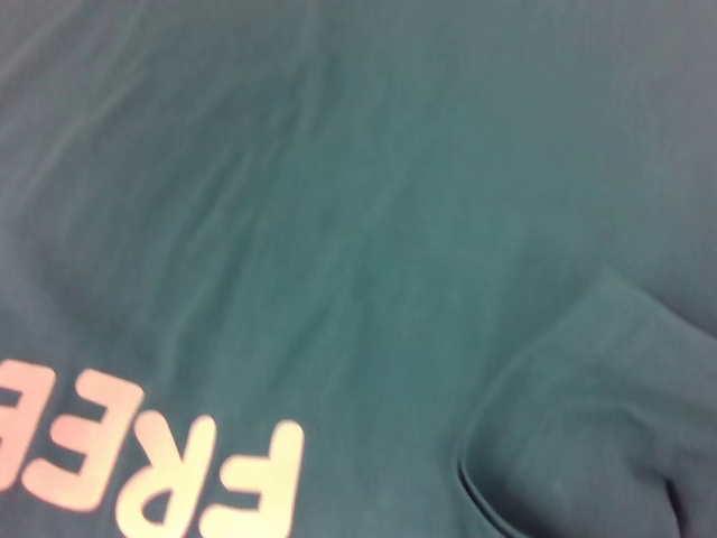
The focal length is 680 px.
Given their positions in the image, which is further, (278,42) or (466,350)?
(278,42)

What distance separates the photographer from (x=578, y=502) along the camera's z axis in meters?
0.240

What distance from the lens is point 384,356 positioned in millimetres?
279

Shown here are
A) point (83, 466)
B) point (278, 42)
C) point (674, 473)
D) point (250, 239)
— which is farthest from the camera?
point (278, 42)

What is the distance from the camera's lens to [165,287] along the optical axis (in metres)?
0.310

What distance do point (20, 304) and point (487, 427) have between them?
0.218 m

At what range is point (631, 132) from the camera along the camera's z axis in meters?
0.318

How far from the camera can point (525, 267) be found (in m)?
0.290

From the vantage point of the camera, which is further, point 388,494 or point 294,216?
point 294,216

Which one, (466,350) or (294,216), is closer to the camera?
(466,350)

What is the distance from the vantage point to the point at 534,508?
0.794 feet

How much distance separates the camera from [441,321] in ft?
0.929

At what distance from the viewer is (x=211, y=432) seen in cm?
27.5

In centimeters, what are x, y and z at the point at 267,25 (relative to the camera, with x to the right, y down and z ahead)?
(-5.5, -14.0, 38.7)

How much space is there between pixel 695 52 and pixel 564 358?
0.179 m

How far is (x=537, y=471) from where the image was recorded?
24.8 centimetres

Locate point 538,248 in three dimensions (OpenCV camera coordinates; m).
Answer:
(0.075, -0.011, 0.294)

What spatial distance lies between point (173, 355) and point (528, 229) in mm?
164

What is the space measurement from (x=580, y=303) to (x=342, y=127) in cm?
14.6

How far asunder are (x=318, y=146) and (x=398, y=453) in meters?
0.158

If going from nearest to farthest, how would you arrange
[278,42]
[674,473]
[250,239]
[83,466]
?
[674,473] → [83,466] → [250,239] → [278,42]

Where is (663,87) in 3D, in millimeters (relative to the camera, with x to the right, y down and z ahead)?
(143, -89, 328)

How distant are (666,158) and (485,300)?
0.109m
